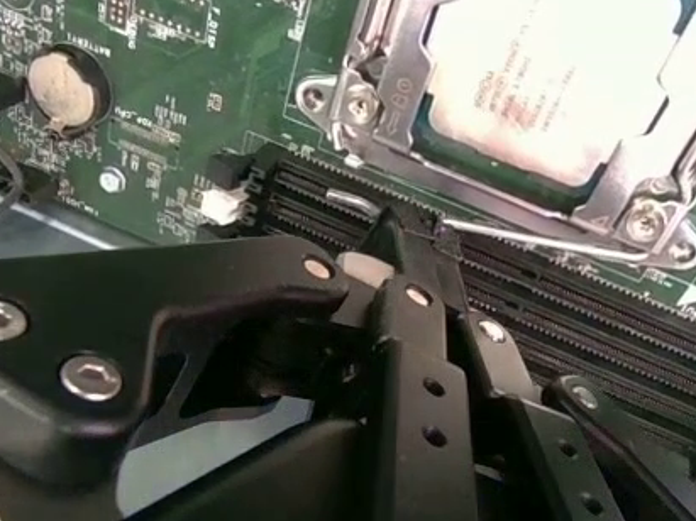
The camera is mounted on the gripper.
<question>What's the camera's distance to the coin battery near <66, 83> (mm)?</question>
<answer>178 mm</answer>
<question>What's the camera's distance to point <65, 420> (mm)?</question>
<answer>64 mm</answer>
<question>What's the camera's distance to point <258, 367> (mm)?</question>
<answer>107 mm</answer>
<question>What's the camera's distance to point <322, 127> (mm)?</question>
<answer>166 mm</answer>
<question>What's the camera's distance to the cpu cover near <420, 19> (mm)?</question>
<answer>141 mm</answer>
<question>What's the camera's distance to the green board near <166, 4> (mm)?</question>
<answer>165 mm</answer>
